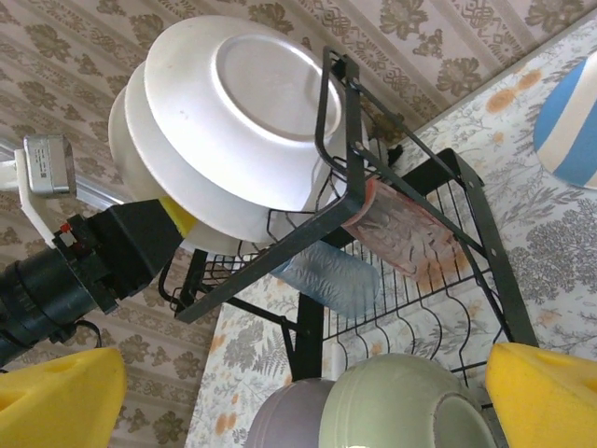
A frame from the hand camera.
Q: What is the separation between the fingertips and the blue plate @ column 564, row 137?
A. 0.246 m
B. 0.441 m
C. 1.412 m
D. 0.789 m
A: B.
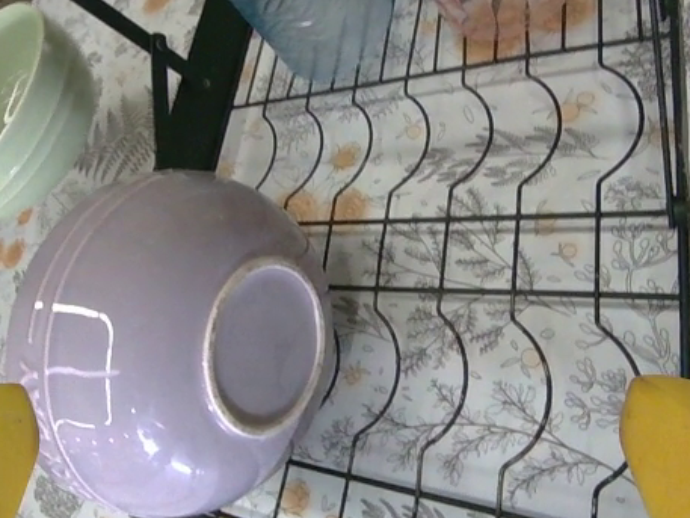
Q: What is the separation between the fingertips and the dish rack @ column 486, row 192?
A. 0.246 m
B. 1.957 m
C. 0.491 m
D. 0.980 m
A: A.
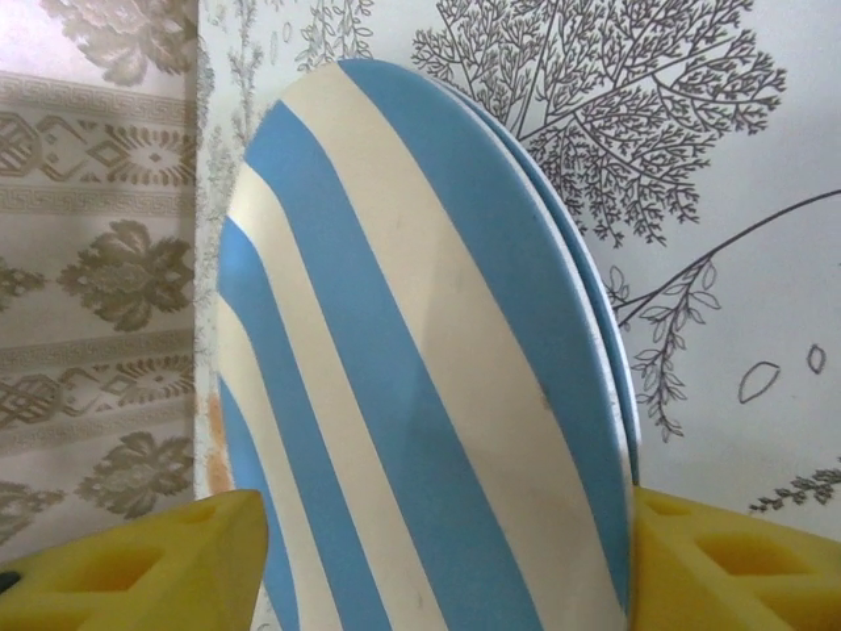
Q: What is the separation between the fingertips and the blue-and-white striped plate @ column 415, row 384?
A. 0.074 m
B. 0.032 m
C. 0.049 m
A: B.
